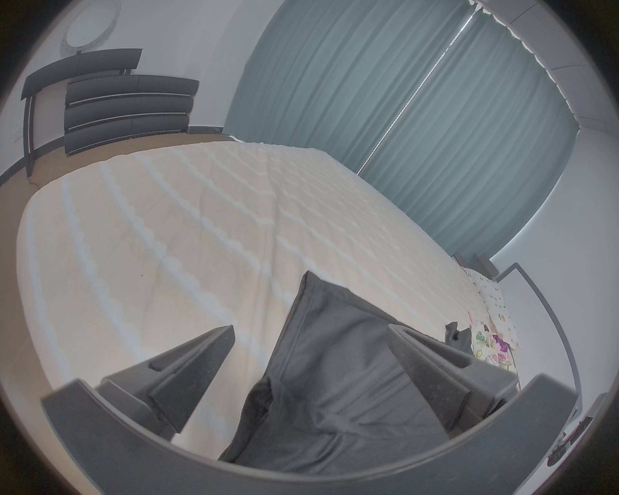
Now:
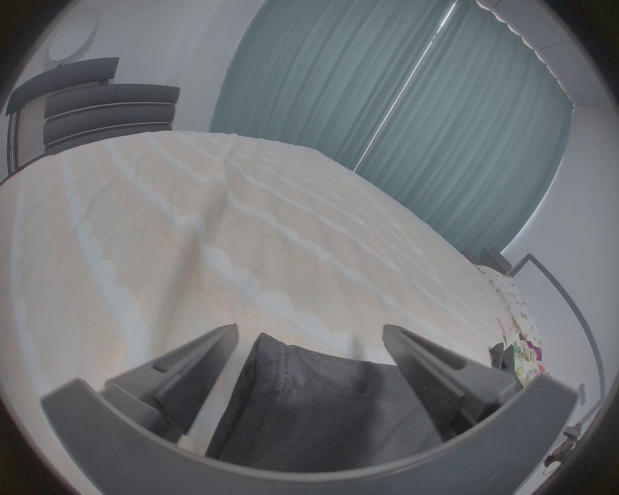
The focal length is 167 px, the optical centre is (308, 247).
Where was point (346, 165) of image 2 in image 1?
[352, 167]
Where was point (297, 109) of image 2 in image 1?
[311, 109]
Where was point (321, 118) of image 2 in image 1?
[332, 120]
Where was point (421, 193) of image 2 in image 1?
[419, 196]
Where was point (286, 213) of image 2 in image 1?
[309, 218]
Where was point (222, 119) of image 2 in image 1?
[238, 112]
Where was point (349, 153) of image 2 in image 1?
[355, 155]
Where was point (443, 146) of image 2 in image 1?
[443, 155]
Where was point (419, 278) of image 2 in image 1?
[390, 265]
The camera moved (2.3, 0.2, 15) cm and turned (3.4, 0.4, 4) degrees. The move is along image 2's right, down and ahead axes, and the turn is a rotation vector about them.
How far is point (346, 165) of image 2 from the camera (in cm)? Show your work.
Match in image 1: (352, 167)
Lens distortion: too large to triangulate
Depth ≈ 128.0 cm
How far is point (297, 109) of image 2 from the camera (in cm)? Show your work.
Match in image 1: (311, 109)
Lens distortion: too large to triangulate
Depth ≈ 115.3 cm
